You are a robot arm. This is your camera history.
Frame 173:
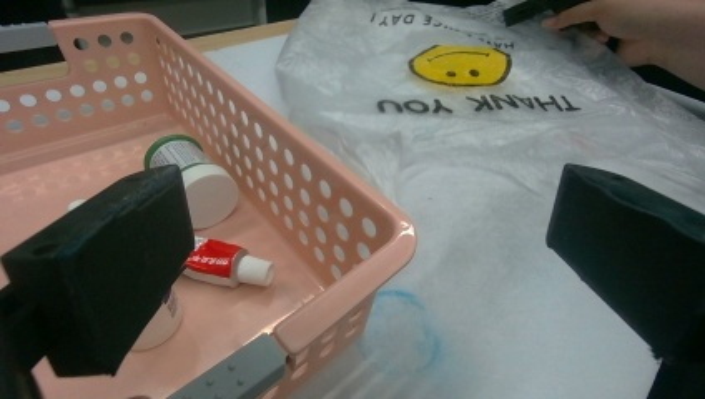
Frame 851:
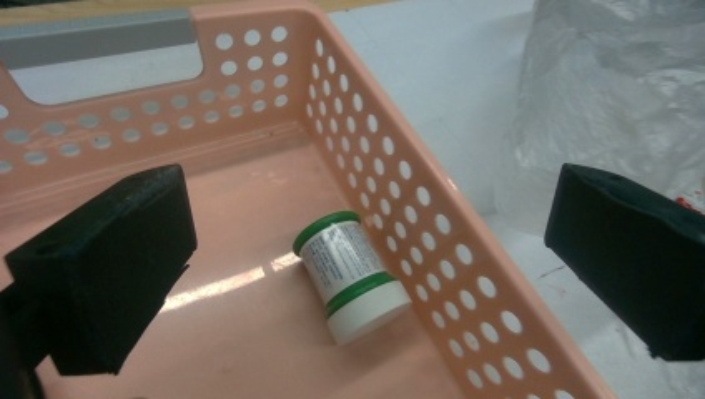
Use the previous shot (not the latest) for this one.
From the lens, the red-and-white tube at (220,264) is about 19.3 cm away.
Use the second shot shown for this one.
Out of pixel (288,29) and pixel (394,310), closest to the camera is pixel (394,310).
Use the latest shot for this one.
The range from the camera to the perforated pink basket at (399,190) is 17.3 cm.
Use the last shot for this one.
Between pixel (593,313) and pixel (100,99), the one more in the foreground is pixel (100,99).
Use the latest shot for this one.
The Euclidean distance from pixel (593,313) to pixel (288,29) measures 24.3 cm.
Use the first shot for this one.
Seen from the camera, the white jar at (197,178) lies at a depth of 20.7 cm.
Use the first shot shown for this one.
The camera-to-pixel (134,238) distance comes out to 6.5 cm.
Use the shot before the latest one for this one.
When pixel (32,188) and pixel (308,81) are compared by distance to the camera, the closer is pixel (32,188).
